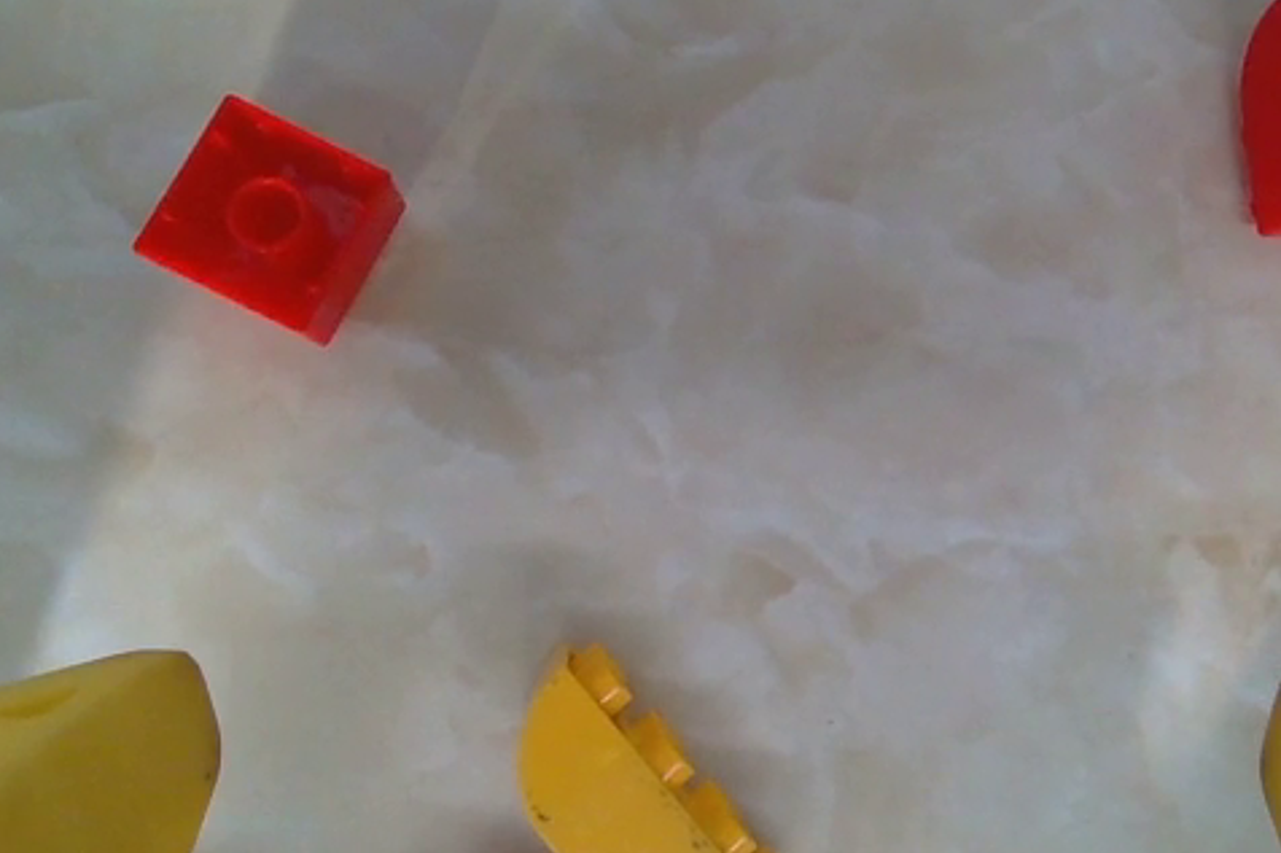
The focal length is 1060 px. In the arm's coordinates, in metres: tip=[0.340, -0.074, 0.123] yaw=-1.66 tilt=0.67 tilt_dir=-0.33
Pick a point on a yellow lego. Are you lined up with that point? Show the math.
Yellow lego: pixel (657, 819)
Spot straight below the gripper: (630, 617)
Gap right in the image: about 0.003 m
Gap up in the image: about -0.029 m
Image right, in the arm's axes = (cos(yaw), sin(yaw)) = (cos(-1.66), sin(-1.66)) = (-0.089, -0.996)
Image up, in the arm's axes = (-sin(yaw), cos(yaw)) = (0.996, -0.089)
Move = gap right * image right + gap up * image up = 0.003 * (-0.089, -0.996) + (-0.029) * (0.996, -0.089) = (-0.029, 0.000) m
Target = tip + move = (0.340, -0.074) + (-0.029, 0.000) = (0.311, -0.074) m
Distance to move = sqrt((-0.029)^2 + 0.000^2) = 0.029 m
Lined up (within 0.02 m)? 0.029 >= 0.02, so no
